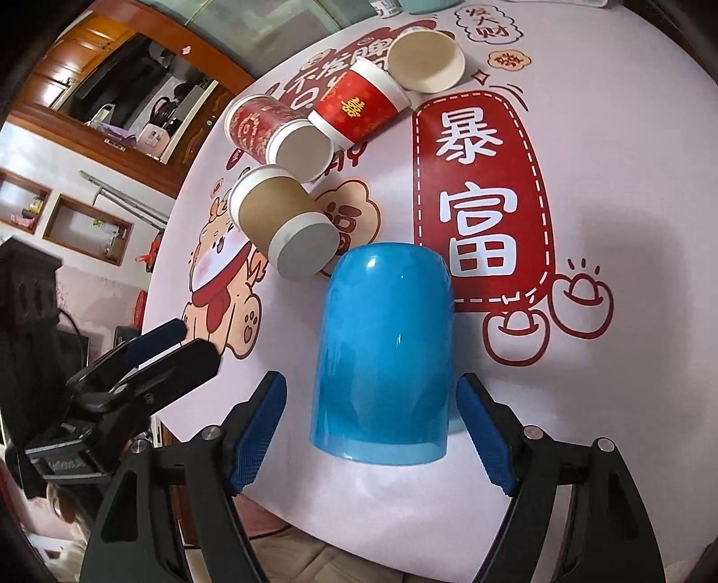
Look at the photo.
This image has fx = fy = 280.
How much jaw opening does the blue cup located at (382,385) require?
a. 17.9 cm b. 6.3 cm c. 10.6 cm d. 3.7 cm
b. 6.3 cm

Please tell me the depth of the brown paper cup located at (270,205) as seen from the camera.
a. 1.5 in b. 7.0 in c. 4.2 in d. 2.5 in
b. 7.0 in

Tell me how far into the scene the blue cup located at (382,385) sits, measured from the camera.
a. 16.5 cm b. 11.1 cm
b. 11.1 cm

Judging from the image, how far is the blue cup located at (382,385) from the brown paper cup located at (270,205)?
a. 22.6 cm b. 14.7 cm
b. 14.7 cm

